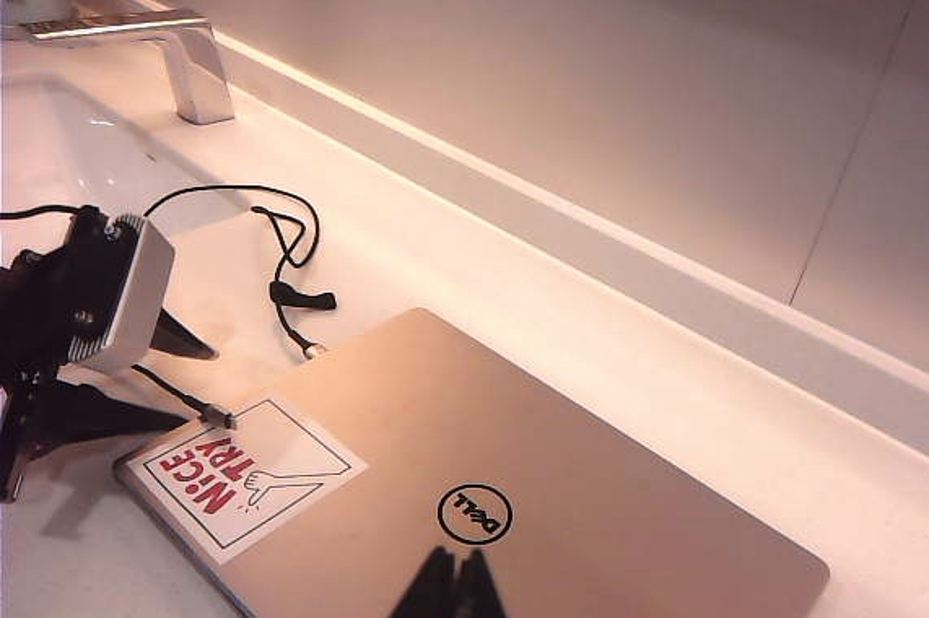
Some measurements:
Seen from the wrist camera, the silver-grey Dell laptop near <537, 558> is offset from the fingertips by 9 mm to the right.
